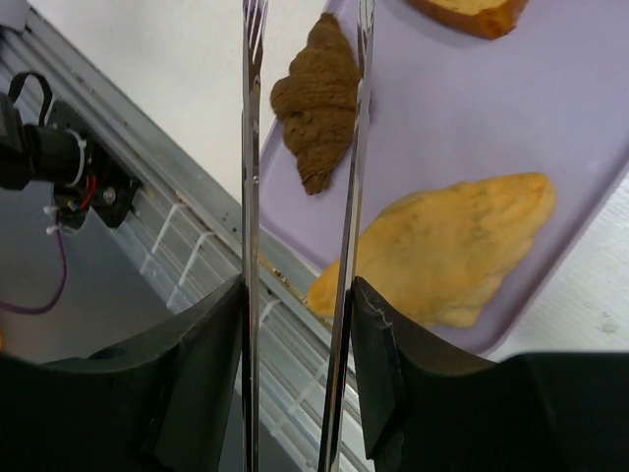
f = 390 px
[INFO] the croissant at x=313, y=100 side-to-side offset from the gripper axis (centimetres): right 0.4
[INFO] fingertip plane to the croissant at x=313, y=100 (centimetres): 14.5
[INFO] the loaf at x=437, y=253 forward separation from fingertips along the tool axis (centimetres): 4.3
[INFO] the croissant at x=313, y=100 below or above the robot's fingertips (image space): above
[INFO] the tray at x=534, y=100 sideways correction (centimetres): right 13.5
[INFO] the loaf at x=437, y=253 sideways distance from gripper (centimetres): right 7.1
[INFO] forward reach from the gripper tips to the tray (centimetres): 12.5
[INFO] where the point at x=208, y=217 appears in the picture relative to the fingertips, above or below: above
